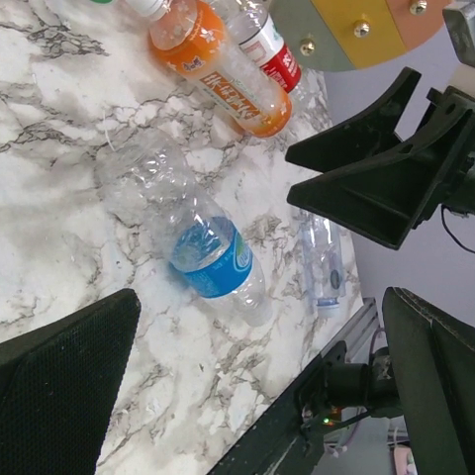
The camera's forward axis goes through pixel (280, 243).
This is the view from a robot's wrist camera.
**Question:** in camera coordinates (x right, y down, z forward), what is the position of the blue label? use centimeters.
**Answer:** (-5.4, 3.1, 36.3)

